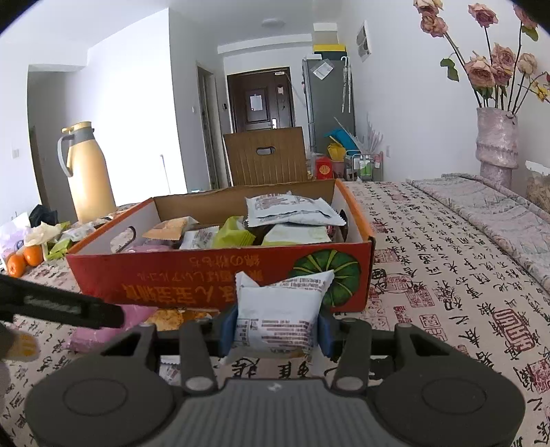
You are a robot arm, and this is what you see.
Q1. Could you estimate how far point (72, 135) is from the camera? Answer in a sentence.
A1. Relative to the camera, point (72, 135) sits at a depth of 0.52 metres.

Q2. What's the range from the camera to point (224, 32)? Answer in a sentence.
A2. The range from the camera to point (224, 32) is 2.87 metres.

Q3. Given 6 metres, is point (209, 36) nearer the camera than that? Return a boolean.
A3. true

